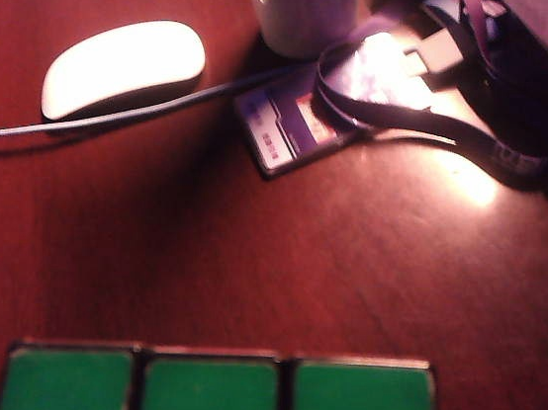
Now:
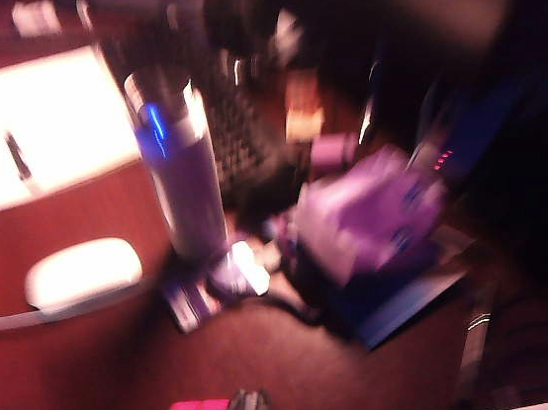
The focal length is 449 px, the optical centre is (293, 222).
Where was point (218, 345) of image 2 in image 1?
[327, 205]
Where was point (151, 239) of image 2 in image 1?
[229, 25]
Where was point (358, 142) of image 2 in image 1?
out of view
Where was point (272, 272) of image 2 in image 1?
[437, 87]
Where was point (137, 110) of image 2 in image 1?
out of view
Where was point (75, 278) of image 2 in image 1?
[104, 73]
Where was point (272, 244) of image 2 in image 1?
[445, 33]
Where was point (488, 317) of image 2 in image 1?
out of view
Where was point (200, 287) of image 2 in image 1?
[302, 104]
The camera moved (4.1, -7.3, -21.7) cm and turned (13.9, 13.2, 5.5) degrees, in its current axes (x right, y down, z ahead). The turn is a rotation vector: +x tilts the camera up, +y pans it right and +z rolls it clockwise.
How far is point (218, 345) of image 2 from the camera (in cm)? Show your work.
In image 1: (327, 205)
Lens distortion: small
Corrected for the turn = (327, 205) rotated by (-13.9, -13.2, -5.5) degrees = (226, 318)
Parallax in y = 318 - 345 = -27 px
Pixels from centre = 318 - 222 = 96 px
Depth = (focal length · move down - pixels from centre · move ahead) / parallax = (449 · (-7.3) - 96 · (-21.7)) / (-27) = (-3277.7 - (-2083.2)) / (-27) = -1194.5 / (-27) = 44.2 cm
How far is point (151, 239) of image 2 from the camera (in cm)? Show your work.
In image 1: (229, 25)
Lens distortion: small
Corrected for the turn = (229, 25) rotated by (-13.9, -13.2, -5.5) degrees = (113, 148)
Parallax in y = 148 - 239 = -91 px
Pixels from centre = 148 - 222 = -74 px
Depth = (focal length · move down - pixels from centre · move ahead) / parallax = (449 · (-7.3) - (-74) · (-21.7)) / (-91) = (-3277.7 - 1605.8) / (-91) = -4883.5 / (-91) = 53.7 cm
